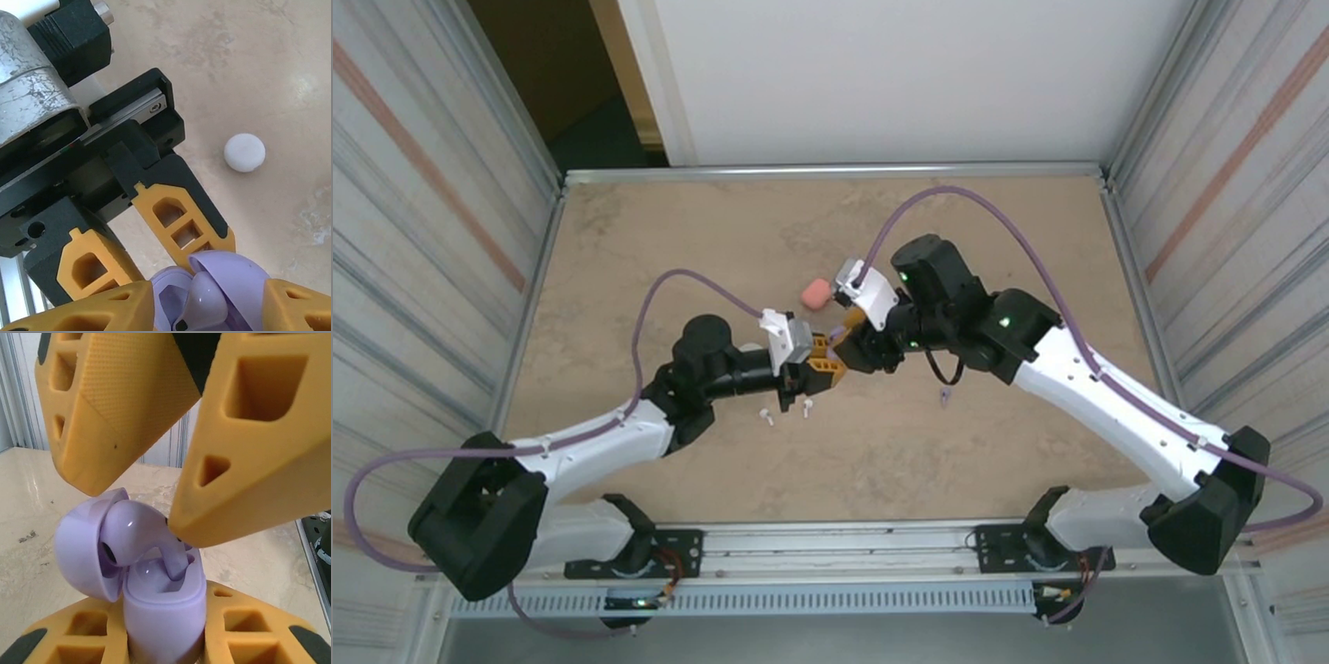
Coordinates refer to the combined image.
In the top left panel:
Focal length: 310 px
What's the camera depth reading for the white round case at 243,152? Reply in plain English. Relative to the camera, the white round case at 243,152 sits at a depth of 38 cm.
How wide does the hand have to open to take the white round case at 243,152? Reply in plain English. Measured across, the white round case at 243,152 comes to 5 cm.
